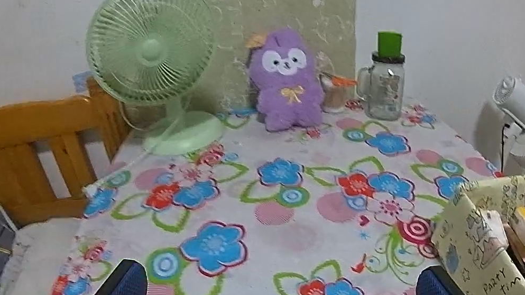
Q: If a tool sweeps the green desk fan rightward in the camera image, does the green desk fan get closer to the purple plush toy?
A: Yes.
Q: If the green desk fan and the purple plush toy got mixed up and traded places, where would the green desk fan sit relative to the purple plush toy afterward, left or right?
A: Right.
